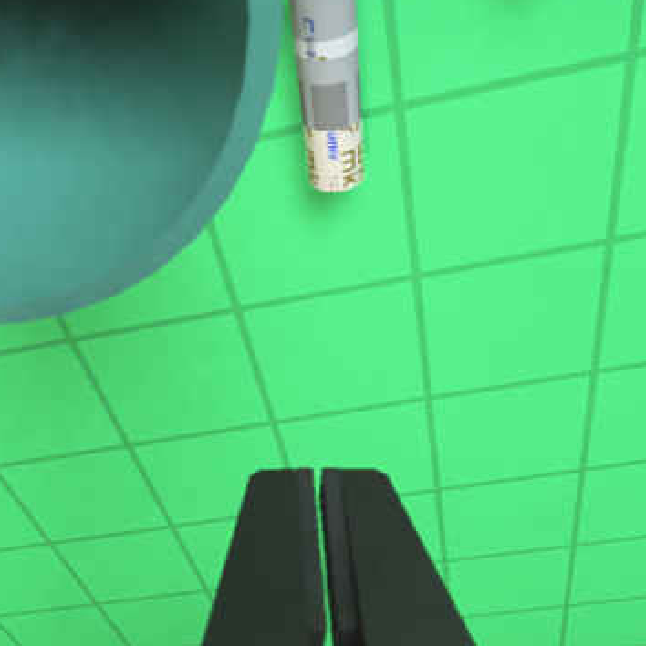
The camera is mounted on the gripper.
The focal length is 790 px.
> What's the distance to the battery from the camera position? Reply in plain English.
From the lens, the battery is about 175 millimetres away.
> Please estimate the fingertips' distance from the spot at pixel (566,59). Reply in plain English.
Distance from the fingertips to the spot at pixel (566,59): 140 millimetres.
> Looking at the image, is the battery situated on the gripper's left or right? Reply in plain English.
Relative to my fingers, the battery is on my right.
